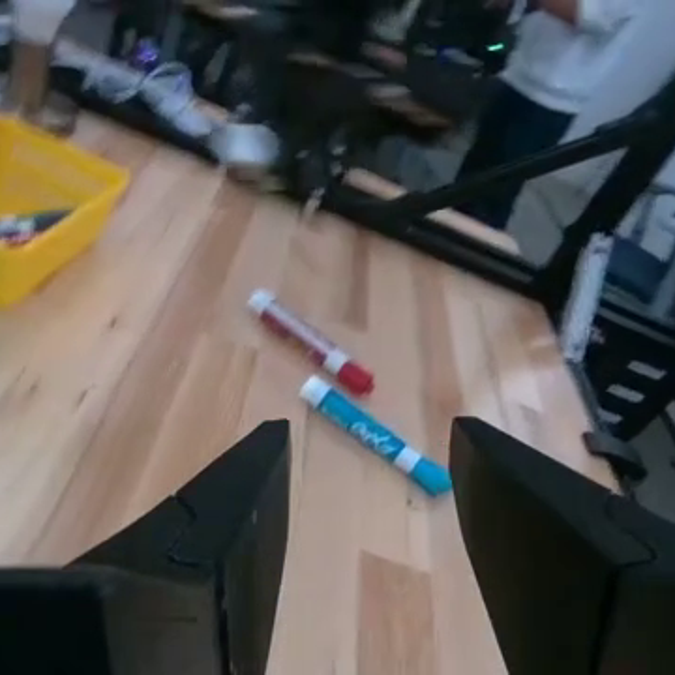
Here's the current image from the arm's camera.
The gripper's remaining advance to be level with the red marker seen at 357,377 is 329 mm.
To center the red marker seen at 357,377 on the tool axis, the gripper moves 16 mm to the right and 127 mm down.
